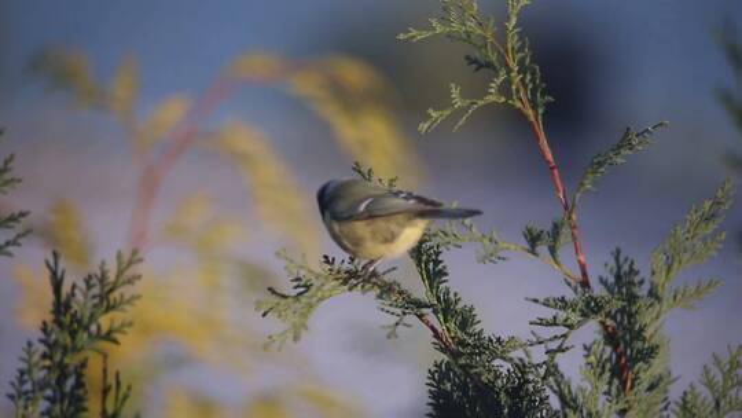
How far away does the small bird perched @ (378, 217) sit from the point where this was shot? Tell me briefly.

The camera is 91.4 centimetres from the small bird perched @ (378, 217).

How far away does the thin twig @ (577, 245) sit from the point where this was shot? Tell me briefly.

The camera is 74.8 centimetres from the thin twig @ (577, 245).

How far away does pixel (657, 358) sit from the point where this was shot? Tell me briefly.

The camera is 73.6 centimetres from pixel (657, 358).

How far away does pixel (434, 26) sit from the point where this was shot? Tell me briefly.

The camera is 79.9 centimetres from pixel (434, 26).

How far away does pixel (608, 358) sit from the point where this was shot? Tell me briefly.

The camera is 74.4 centimetres from pixel (608, 358).

